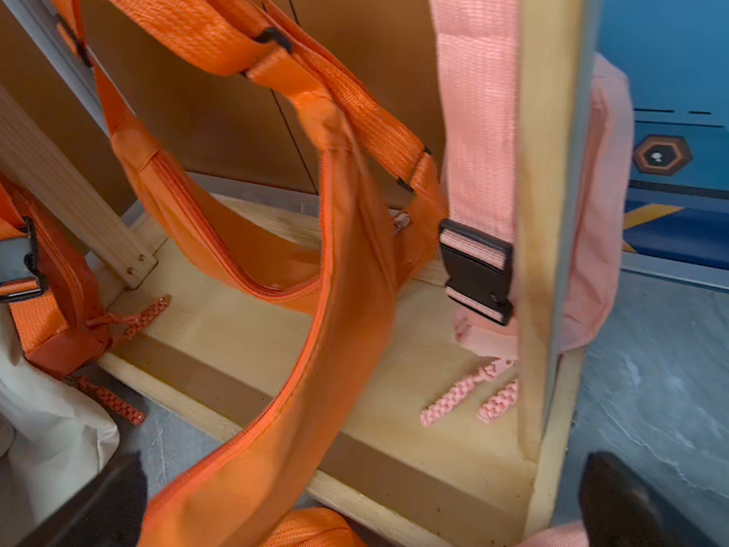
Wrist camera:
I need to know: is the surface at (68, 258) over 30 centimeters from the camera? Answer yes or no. Yes.
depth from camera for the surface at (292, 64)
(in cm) Approximately 19.2 centimeters.
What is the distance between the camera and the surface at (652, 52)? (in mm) Approximately 324 millimeters.
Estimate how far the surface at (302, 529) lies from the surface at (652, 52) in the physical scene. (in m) Approximately 0.442 meters.
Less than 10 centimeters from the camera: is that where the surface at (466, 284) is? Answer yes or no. No.
